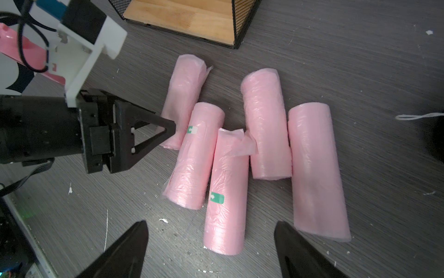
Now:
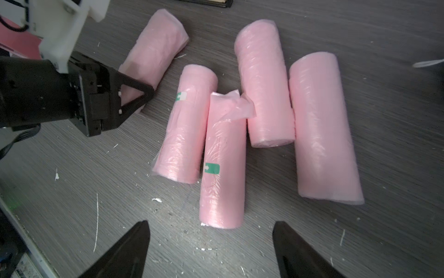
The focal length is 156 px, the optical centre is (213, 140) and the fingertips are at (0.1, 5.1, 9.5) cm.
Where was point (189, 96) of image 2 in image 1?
[199, 131]
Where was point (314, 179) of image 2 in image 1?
[308, 216]
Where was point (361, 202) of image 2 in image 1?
[349, 239]
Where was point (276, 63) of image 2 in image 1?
[276, 107]
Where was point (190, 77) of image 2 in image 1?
[201, 113]
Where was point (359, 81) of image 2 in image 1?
[349, 124]
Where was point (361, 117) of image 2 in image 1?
[351, 157]
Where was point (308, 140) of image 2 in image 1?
[303, 180]
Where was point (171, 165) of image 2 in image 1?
[181, 192]
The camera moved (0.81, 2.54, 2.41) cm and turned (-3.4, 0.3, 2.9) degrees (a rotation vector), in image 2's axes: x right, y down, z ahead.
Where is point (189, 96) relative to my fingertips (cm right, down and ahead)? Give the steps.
In image 1: (199, 131)
Lens distortion: small, but non-square pixels can throw off triangulation
Depth by eye ≈ 18.6 cm
Right of the camera ≈ -3.0 cm
Down from the camera ≈ -4.8 cm
From the fingertips = (right, down, depth) − fingertips = (-3.0, -4.8, 18.6) − (0.1, 5.1, 9.5) = (-3.1, -9.9, 9.1) cm
Would the fingertips close on that exact spot? no
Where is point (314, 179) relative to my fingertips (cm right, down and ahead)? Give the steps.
In image 1: (308, 216)
Lens distortion: small, but non-square pixels can throw off triangulation
Depth by eye ≈ 14.6 cm
Right of the camera ≈ 9.5 cm
Down from the camera ≈ 3.5 cm
From the fingertips = (right, down, depth) − fingertips = (9.5, 3.5, 14.6) − (0.1, 5.1, 9.5) = (9.4, -1.6, 5.1) cm
Would the fingertips close on that exact spot? no
